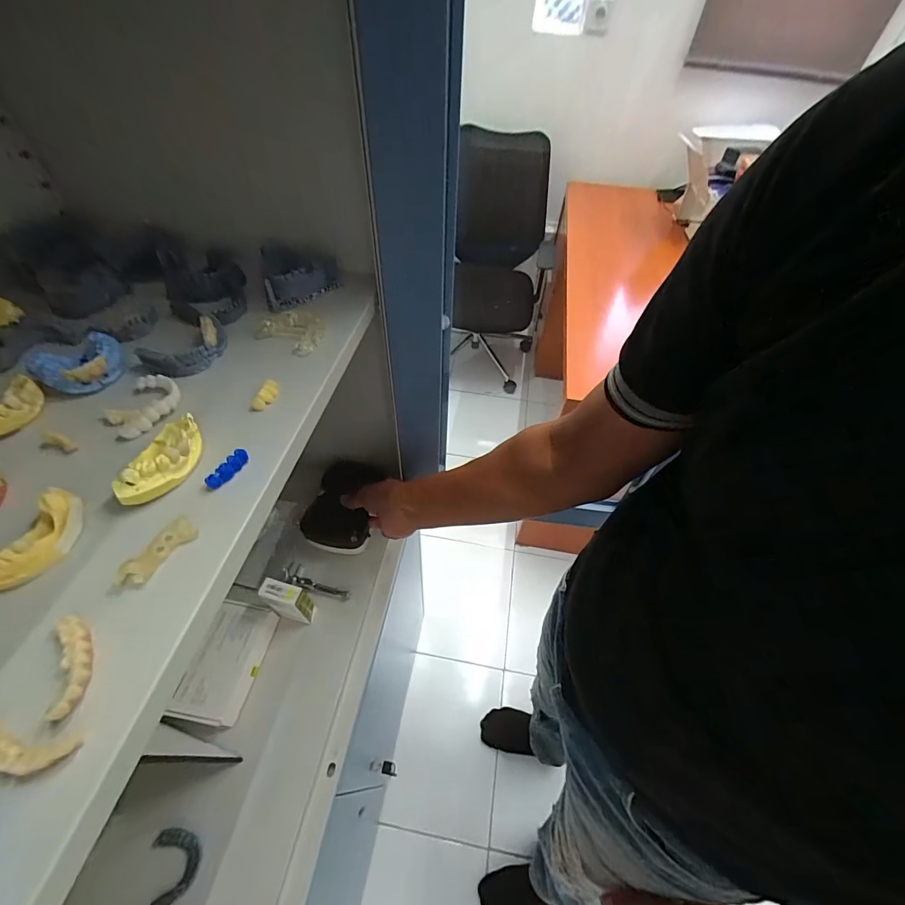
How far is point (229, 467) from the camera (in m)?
0.27
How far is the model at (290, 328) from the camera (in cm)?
37.4
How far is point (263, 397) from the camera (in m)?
0.31
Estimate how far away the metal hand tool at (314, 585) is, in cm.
62.8
